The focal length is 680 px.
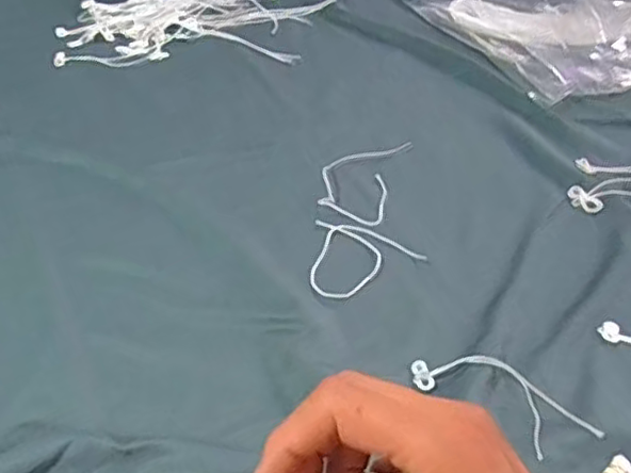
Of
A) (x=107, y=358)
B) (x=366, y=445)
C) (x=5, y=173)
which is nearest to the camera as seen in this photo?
(x=366, y=445)

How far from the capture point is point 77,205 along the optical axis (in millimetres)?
601

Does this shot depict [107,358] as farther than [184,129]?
No

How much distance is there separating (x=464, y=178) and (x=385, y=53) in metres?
0.265

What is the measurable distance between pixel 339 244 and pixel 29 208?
27.5cm

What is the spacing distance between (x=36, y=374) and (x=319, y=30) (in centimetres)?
62.0

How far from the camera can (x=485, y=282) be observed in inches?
21.70

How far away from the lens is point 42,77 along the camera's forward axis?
79.4 cm

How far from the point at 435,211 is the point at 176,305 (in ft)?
0.851

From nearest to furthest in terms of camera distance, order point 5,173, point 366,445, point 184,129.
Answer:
1. point 366,445
2. point 5,173
3. point 184,129

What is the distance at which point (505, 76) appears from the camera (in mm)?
822

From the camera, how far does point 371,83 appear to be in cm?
82.0

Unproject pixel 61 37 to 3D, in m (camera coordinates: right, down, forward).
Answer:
(-0.327, -0.256, 0.870)

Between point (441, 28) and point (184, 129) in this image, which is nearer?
point (184, 129)

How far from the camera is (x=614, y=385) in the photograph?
46.5cm

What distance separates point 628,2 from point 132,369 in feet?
2.476

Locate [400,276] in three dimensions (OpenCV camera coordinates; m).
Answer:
(0.069, 0.033, 0.556)

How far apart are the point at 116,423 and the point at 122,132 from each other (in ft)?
1.140

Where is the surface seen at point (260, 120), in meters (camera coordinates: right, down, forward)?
(-0.060, -0.125, 0.735)

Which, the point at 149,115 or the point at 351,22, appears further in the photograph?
the point at 351,22

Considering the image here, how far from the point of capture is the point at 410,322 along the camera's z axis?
515 millimetres

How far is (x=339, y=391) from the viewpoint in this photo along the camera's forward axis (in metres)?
0.248

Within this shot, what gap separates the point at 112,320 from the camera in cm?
51.4
